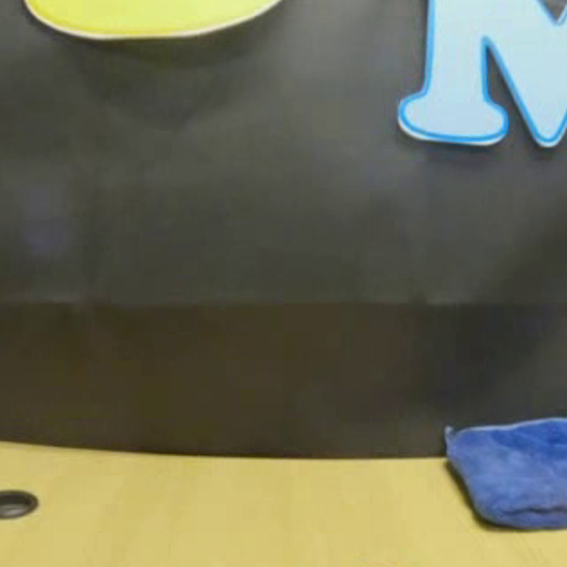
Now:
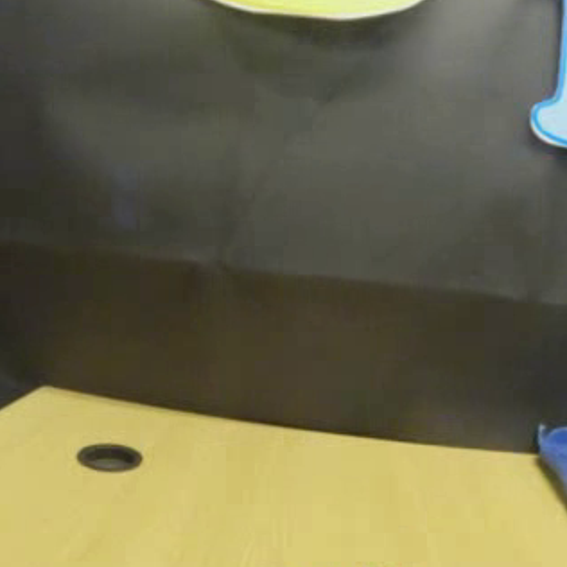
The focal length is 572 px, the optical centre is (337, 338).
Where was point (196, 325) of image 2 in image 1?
[81, 362]
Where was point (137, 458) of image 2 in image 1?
[34, 502]
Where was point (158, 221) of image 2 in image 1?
[29, 261]
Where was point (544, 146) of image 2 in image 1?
[414, 142]
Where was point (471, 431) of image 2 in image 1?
[373, 441]
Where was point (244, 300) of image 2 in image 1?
[123, 333]
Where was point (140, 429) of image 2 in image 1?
[37, 472]
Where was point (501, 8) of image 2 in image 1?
[364, 3]
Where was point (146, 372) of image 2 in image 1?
[42, 412]
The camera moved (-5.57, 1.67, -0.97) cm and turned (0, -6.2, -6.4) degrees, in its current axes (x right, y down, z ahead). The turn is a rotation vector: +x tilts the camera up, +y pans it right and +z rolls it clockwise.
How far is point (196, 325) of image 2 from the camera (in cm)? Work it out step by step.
Same point in image 1: (81, 362)
Lens distortion: too large to triangulate
Estimated depth ≈ 56.7 cm
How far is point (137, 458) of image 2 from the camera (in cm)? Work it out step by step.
Same point in image 1: (34, 502)
Lens distortion: too large to triangulate
Estimated depth ≈ 46.6 cm
